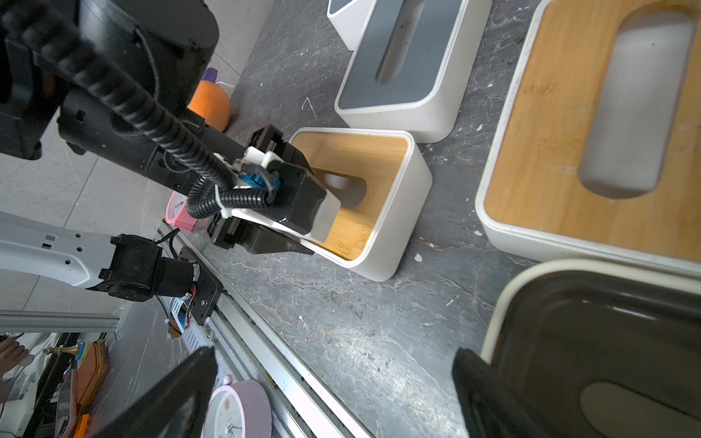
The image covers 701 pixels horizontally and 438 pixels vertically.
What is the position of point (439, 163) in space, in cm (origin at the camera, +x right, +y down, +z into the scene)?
(10.6, -5.5, 25.6)

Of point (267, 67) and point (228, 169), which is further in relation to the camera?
point (267, 67)

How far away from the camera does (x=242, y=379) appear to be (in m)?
0.328

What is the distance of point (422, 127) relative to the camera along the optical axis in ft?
0.810

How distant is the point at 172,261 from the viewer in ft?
1.443

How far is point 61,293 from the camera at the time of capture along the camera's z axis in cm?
57.8

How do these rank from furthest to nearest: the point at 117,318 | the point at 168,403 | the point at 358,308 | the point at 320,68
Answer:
the point at 117,318 > the point at 320,68 > the point at 358,308 > the point at 168,403

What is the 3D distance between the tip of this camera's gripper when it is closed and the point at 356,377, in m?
0.177

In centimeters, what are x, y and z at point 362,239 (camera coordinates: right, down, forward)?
(2.1, 1.7, 21.6)

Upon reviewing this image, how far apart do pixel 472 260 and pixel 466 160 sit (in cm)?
9.3

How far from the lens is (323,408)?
254 mm

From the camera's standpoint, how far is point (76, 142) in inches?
5.68

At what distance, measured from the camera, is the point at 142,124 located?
77mm

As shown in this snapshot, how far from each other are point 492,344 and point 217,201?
0.165 meters

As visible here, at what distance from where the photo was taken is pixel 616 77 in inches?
7.56

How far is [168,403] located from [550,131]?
0.743 ft

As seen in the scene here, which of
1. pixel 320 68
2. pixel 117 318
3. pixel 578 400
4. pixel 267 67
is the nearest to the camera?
pixel 578 400

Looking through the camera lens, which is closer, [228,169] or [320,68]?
[228,169]

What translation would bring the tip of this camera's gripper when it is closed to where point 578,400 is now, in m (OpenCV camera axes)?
(0.111, 0.028, 0.019)

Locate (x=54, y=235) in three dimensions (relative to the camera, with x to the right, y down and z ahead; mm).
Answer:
(-365, 19, 315)

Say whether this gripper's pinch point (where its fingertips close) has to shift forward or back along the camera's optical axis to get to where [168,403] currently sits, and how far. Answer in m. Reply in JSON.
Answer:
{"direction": "back", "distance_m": 0.026}

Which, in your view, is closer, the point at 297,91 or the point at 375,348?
the point at 375,348

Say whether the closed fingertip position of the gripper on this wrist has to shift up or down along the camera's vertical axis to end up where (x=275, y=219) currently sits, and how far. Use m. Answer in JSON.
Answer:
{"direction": "up", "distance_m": 0.051}

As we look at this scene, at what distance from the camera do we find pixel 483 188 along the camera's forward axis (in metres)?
0.168

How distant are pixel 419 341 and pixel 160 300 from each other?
0.564m

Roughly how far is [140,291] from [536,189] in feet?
1.695

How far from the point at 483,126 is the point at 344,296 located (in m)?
0.217
